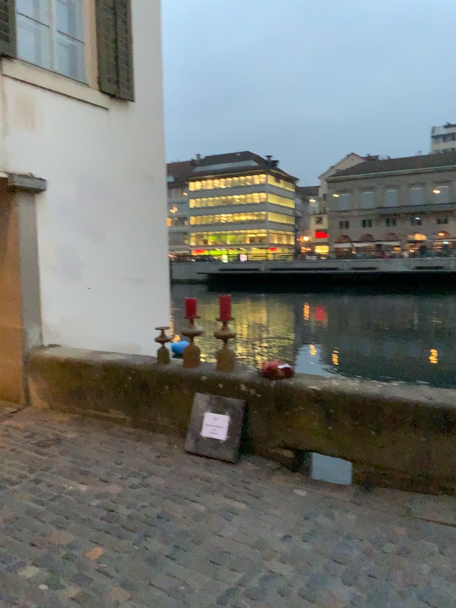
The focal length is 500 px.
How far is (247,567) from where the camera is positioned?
2.35m

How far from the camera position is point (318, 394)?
3.51 m

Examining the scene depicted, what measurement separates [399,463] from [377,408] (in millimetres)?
369

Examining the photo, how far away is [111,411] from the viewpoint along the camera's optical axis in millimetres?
4473

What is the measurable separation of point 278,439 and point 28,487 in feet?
5.62

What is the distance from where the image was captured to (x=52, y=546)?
8.23 feet

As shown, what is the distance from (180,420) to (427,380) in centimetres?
192

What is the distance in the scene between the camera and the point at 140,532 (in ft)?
8.73

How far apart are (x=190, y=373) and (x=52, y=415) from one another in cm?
148

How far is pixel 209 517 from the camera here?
2830 mm

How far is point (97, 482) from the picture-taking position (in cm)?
328

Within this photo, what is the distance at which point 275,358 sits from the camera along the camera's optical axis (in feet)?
12.9

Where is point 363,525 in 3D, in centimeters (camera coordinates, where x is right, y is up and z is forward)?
(75, -126, 278)

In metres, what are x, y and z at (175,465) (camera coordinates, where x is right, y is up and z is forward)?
(-0.37, -1.21, 3.61)

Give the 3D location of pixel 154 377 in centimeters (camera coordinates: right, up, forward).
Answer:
(-62, -68, 426)

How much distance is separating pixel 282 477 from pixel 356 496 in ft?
1.71

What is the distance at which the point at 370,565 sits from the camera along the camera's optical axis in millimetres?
2357
